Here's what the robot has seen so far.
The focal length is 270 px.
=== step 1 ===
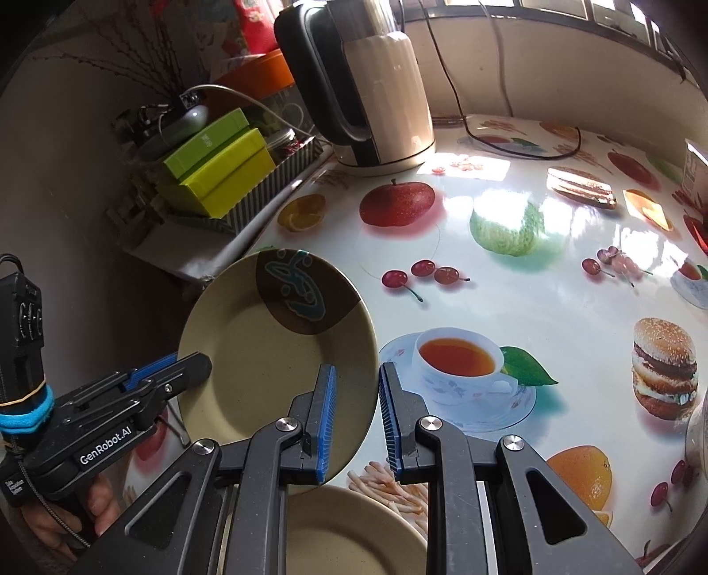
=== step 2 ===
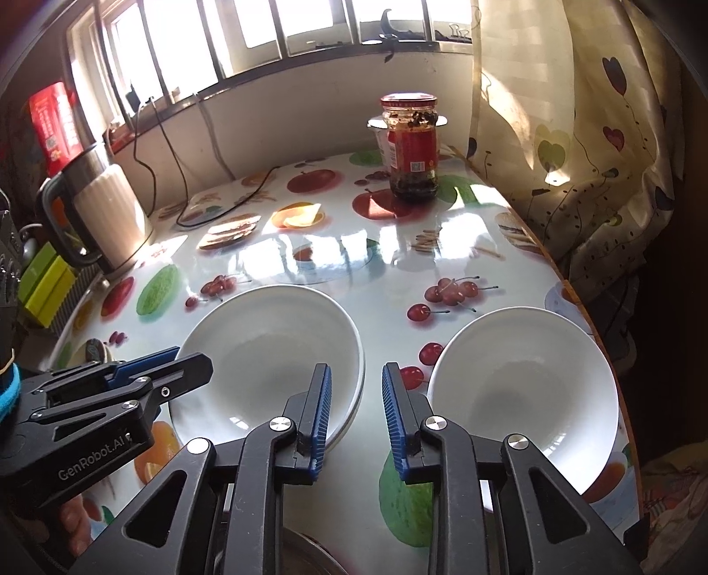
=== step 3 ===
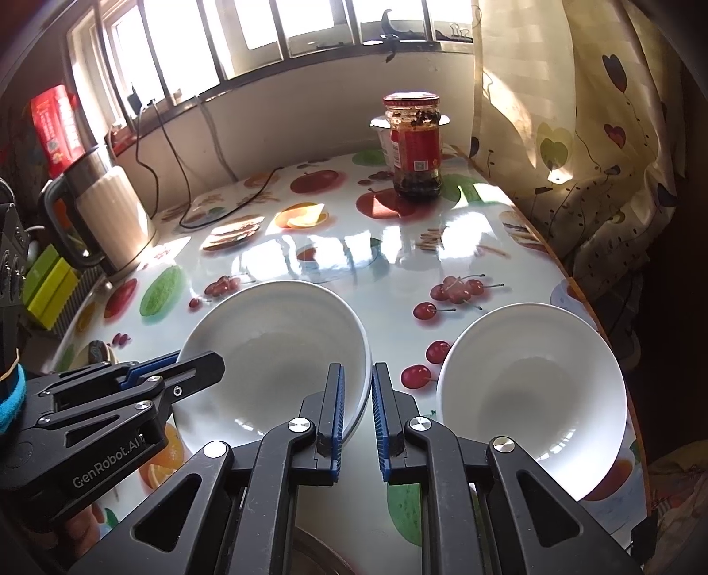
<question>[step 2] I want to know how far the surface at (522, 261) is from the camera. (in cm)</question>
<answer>23.1</answer>
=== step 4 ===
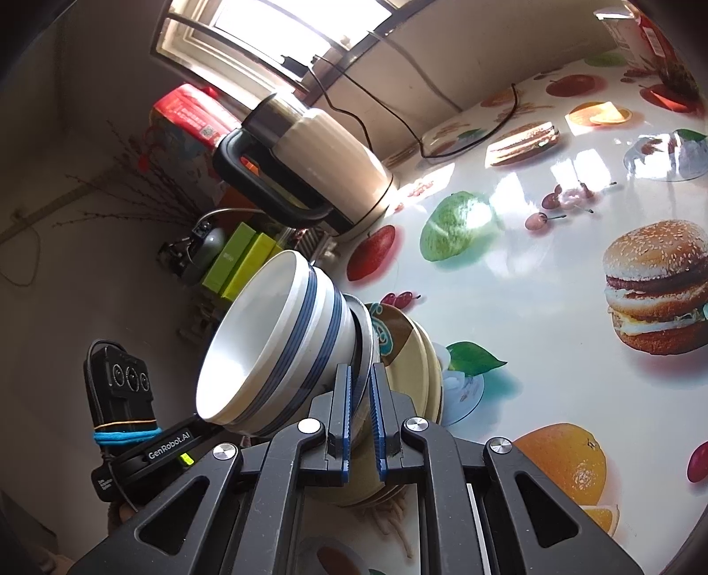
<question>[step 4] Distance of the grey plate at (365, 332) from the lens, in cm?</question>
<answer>14.4</answer>
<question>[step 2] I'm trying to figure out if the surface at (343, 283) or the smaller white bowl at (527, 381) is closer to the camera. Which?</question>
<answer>smaller white bowl at (527, 381)</answer>
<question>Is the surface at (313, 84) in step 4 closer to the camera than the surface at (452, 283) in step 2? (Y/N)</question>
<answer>N</answer>
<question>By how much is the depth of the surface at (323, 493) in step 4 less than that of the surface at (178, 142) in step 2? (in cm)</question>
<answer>30.1</answer>
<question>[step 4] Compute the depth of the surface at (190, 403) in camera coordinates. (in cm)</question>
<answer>91.7</answer>
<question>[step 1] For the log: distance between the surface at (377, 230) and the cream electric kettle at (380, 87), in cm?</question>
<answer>16.3</answer>
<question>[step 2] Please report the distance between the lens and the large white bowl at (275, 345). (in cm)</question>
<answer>16.1</answer>
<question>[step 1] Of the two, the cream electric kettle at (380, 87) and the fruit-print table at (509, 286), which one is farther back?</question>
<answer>cream electric kettle</answer>
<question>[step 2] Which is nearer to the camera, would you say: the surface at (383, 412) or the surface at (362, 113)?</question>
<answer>surface at (383, 412)</answer>
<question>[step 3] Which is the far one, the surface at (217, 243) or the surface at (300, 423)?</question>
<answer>surface at (217, 243)</answer>
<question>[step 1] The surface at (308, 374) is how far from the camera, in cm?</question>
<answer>13.5</answer>
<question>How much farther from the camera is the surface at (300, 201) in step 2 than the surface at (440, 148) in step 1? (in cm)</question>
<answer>5.3</answer>
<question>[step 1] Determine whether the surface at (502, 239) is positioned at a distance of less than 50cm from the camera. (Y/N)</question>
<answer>Y</answer>
